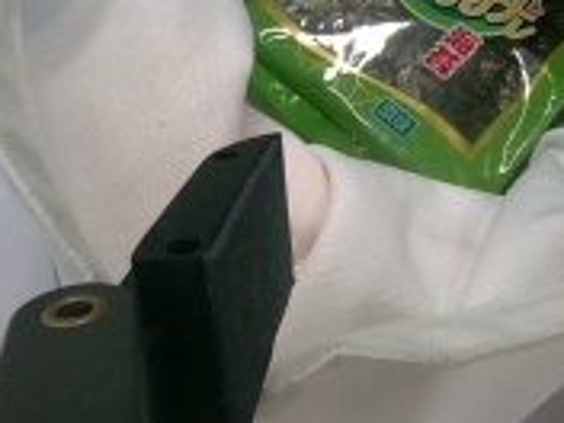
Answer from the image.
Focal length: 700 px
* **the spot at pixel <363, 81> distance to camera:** 21 centimeters.
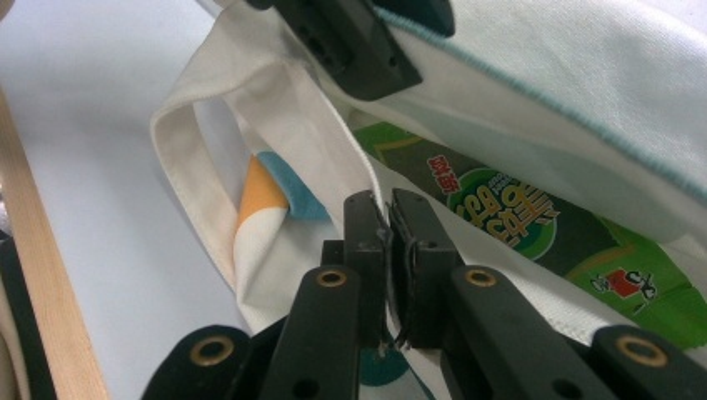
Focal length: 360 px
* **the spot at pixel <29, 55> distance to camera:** 29 centimeters.
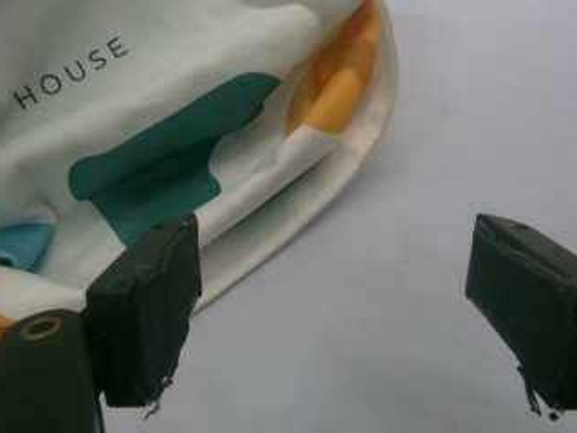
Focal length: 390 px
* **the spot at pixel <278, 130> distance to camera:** 20 centimeters.
